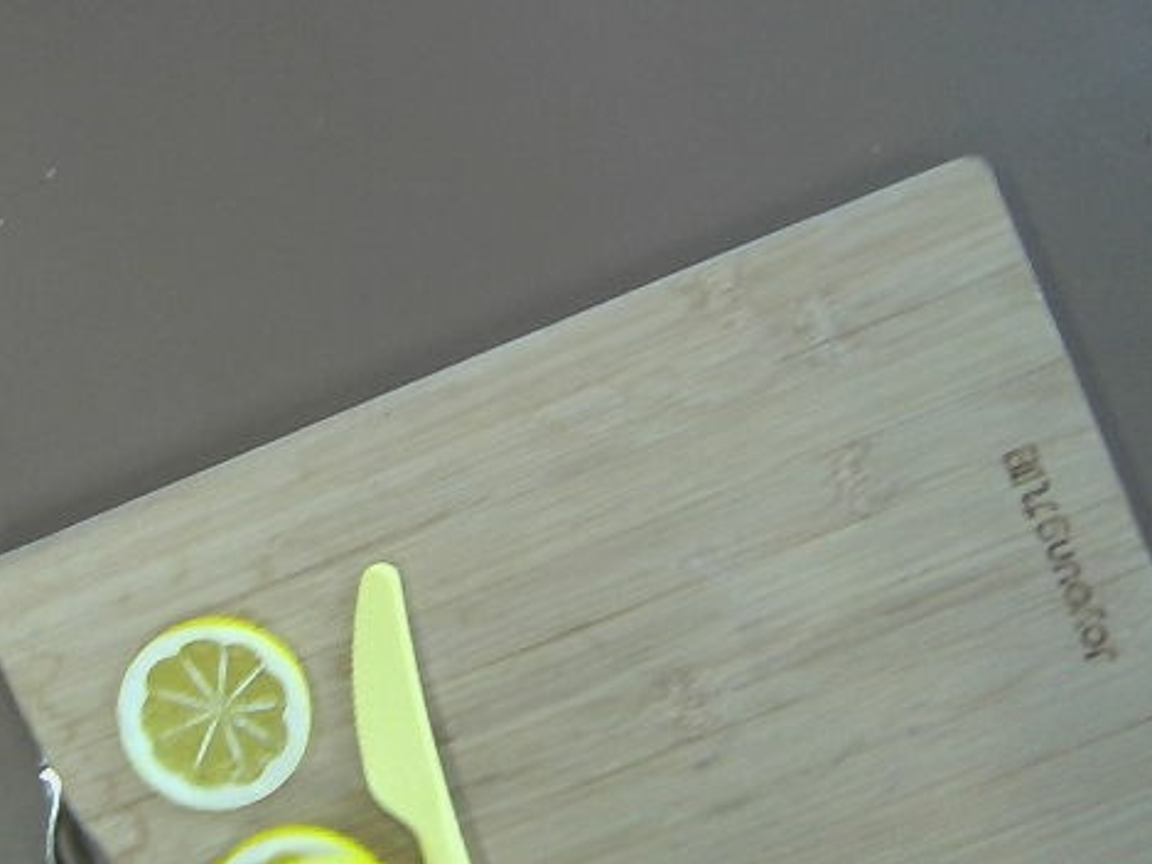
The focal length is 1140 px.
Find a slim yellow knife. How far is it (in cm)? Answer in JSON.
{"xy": [401, 762], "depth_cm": 34.1}
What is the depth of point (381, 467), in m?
0.339
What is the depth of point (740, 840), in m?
0.342
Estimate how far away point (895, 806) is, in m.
0.340
